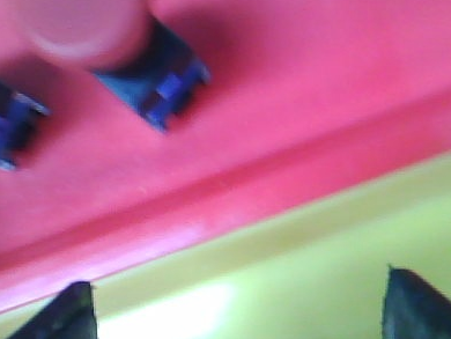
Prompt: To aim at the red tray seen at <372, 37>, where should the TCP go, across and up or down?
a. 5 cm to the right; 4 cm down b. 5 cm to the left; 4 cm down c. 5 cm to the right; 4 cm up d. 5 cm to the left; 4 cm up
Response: c.

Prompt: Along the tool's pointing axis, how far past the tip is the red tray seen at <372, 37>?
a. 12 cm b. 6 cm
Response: a.

